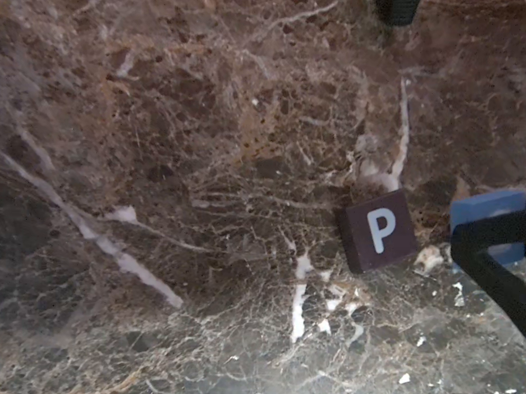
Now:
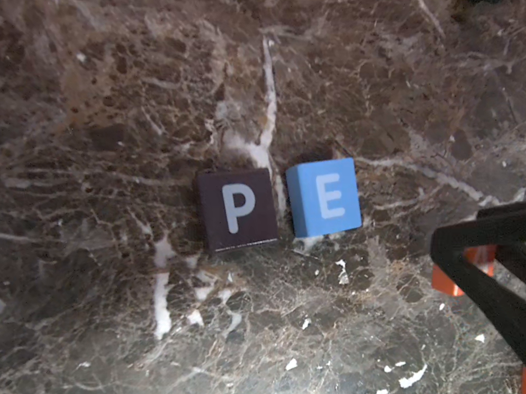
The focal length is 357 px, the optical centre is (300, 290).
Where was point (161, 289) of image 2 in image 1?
[299, 298]
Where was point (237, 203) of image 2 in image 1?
[381, 226]
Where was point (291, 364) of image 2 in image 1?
[404, 378]
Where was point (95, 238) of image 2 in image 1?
[252, 251]
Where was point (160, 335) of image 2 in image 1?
[294, 339]
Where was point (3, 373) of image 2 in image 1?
[176, 358]
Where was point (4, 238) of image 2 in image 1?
[187, 248]
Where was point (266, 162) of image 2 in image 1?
[396, 189]
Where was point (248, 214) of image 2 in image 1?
[388, 236]
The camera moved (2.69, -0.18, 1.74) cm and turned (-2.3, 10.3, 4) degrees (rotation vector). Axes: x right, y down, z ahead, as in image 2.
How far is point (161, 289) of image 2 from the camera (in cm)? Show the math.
In image 1: (299, 298)
Lens distortion: small
Without the rotation = (299, 298) rotated by (2.3, -10.3, -4) degrees = (234, 286)
Shift in x = 234 - 161 = 73 px
Pixels from centre = 234 - 300 = -66 px
Depth = (focal length * move right - pixels from centre * move ahead) / shift = (357 * 2.69 - (-66) * 1.74) / 73 = (960.33 - (-114.84)) / 73 = 1075.17 / 73 = 14.7 cm
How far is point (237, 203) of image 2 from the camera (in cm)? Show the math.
In image 1: (381, 226)
Lens distortion: small, but non-square pixels can throw off triangulation
Estimated depth ≈ 14.2 cm
